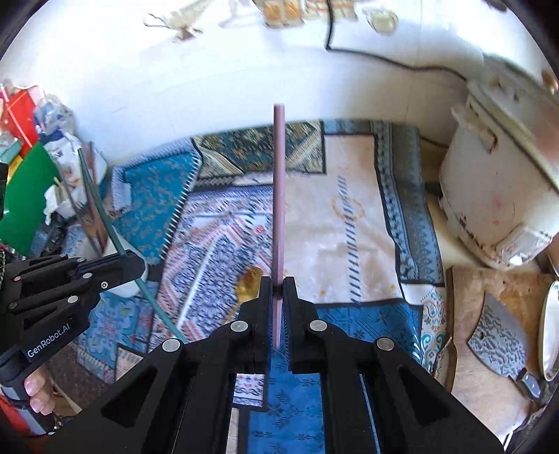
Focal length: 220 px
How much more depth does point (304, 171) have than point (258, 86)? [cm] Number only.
7.3

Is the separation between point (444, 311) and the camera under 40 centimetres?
yes

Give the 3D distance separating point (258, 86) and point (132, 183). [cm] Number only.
36.4

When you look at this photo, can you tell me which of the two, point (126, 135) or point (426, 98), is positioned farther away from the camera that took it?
point (126, 135)

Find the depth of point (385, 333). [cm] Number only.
21.1

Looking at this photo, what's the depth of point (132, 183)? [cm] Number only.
43.1

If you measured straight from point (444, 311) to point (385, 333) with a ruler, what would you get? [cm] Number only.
9.5

